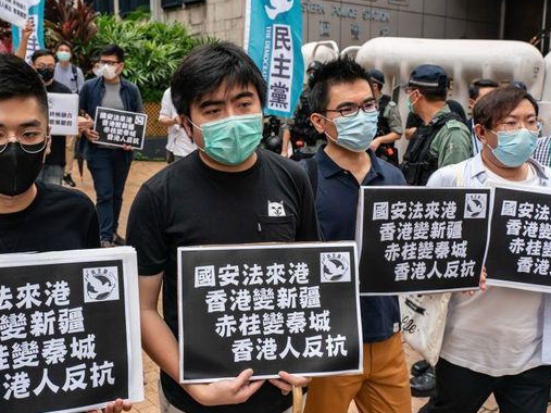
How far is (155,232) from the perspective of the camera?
6.08 ft

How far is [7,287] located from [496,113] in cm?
228

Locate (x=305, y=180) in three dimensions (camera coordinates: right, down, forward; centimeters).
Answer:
(11, -9, 212)

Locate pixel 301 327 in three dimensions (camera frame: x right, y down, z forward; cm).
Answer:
(8, 39, 187)

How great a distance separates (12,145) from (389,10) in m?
15.8

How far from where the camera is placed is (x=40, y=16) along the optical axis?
892cm

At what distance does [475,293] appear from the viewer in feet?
9.00

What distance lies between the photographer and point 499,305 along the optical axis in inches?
108

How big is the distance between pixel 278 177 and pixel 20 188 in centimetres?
85

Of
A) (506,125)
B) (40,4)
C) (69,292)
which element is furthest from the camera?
(40,4)

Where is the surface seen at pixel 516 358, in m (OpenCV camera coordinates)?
(1.06, 0.67, 2.64)

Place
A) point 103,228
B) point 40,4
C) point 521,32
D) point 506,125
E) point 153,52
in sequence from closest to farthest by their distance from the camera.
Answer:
1. point 506,125
2. point 103,228
3. point 40,4
4. point 153,52
5. point 521,32

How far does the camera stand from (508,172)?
112 inches

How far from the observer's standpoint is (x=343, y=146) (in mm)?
2663

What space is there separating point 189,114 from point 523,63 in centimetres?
877

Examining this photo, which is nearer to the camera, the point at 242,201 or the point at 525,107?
the point at 242,201

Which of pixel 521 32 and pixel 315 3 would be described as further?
pixel 521 32

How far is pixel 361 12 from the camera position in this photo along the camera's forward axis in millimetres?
15275

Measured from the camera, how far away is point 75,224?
180 centimetres

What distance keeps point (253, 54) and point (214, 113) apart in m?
4.20

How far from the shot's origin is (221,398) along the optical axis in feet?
5.70

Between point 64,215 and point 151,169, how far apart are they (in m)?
9.52

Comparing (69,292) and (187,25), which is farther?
(187,25)
